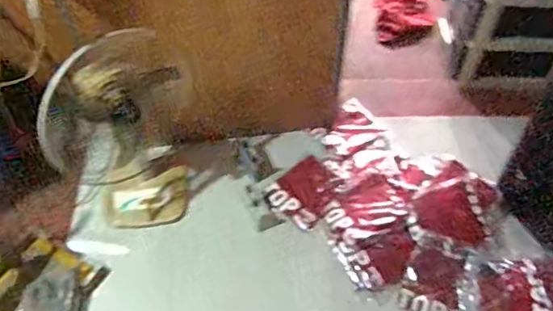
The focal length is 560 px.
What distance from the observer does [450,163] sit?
5.472ft

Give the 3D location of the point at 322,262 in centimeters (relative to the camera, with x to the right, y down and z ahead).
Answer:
(13.2, 30.8, 159.2)

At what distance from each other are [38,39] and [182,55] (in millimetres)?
380

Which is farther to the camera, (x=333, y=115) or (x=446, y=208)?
(x=333, y=115)

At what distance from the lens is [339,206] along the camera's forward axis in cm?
168.1

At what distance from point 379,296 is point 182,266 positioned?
57.6 centimetres

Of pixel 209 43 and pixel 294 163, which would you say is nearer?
pixel 209 43

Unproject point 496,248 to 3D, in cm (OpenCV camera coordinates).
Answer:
(64.1, 26.9, 158.8)

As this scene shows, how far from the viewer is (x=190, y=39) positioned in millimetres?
1616

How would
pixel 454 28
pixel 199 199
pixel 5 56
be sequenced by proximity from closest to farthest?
pixel 5 56, pixel 199 199, pixel 454 28

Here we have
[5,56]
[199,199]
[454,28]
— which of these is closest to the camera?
[5,56]

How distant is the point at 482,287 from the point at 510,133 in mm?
652

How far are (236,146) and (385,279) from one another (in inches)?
24.42

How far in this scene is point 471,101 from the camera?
2.06 metres

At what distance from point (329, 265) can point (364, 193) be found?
10.23 inches

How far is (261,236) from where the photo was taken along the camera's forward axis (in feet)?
5.48

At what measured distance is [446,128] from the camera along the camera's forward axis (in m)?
1.90

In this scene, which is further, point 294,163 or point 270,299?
point 294,163

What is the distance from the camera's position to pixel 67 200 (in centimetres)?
168.2

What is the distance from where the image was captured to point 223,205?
5.704 ft

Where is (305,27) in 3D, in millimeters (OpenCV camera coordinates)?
(85, -370, 1642)

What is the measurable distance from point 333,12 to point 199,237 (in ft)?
2.52

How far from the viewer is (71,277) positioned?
1.58m
